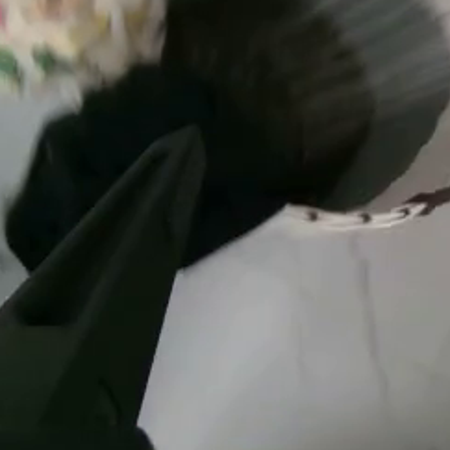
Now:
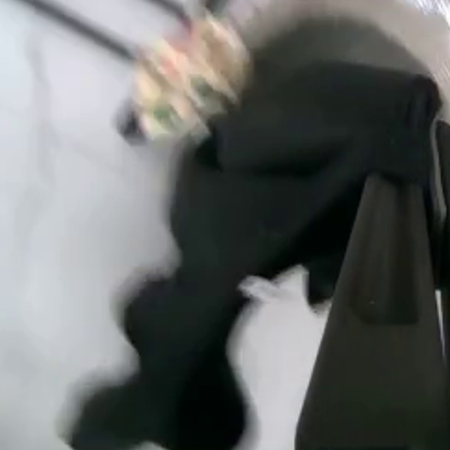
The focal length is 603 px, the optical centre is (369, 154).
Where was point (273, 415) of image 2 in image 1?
[173, 423]
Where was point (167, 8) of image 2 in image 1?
out of view
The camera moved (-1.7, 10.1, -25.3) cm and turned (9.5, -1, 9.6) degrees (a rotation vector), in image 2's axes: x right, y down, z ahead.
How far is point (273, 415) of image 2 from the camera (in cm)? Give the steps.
Match in image 1: (173, 423)
Lens distortion: small
With the camera's turn undone = (173, 423) rotated by (-9.5, 1, -9.6) degrees = (226, 584)
Shift in y = 584 - 415 = 169 px
Pixels from centre = 584 - 154 = 430 px
Depth = (focal length * move down - pixels from centre * move ahead) / shift = (603 * 10.1 - 430 * (-25.3)) / 169 = (6090.3 - (-10879)) / 169 = 16969.3 / 169 = 100.4 cm
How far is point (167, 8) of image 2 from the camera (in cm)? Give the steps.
Match in image 1: out of view, so can't triangulate
Depth ≈ 115.2 cm
